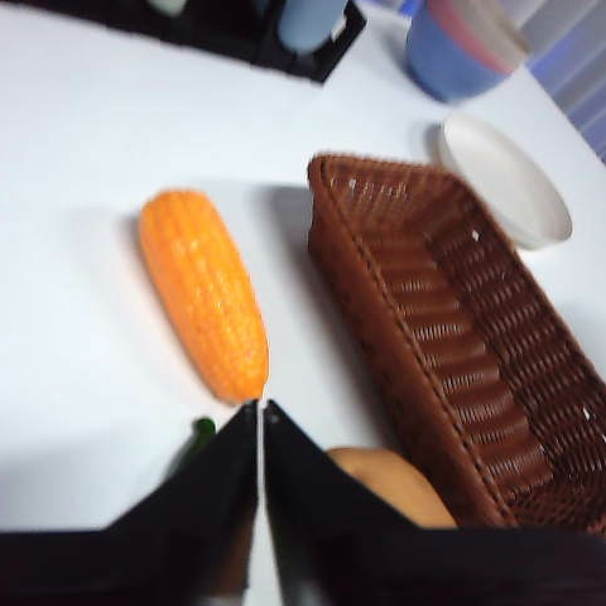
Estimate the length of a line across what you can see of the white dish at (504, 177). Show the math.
True size ~ 19.4 cm
Opposite edges: (443, 120), (561, 242)
Size in the image = sqrt((561 - 443)**2 + (242 - 120)**2) = 170 px
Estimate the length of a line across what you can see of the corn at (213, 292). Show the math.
True size ~ 5.2 cm
Opposite edges: (166, 314), (249, 277)
Size in the image = sqrt((249 - 166)**2 + (314 - 277)**2) = 91 px
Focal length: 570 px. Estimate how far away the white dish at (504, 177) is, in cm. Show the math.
Depth = focal length * true size / size in the image = 570 * 19.4 / 170 = 65.0 cm
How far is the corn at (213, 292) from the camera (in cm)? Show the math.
Depth = focal length * true size / size in the image = 570 * 5.2 / 91 = 32.6 cm
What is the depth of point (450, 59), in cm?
69.1
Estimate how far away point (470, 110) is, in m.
0.806
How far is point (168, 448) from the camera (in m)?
0.299
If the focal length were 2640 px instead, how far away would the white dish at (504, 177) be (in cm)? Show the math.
Depth = focal length * true size / size in the image = 2640 * 19.4 / 170 = 301.3 cm
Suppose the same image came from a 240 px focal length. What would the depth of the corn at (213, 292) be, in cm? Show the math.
Depth = focal length * true size / size in the image = 240 * 5.2 / 91 = 13.7 cm
